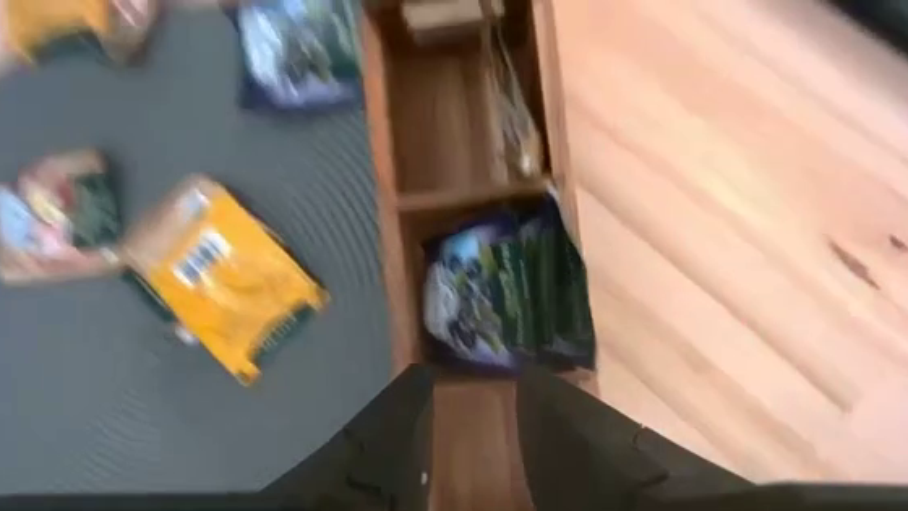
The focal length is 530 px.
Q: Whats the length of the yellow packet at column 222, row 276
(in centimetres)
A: 9.3
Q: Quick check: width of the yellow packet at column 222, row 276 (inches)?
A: 2.6
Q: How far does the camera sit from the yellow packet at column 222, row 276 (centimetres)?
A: 26.3
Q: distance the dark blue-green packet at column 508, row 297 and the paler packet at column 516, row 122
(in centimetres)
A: 8.1
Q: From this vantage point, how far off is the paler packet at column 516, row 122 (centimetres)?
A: 22.5
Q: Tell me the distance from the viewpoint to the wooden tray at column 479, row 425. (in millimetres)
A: 230
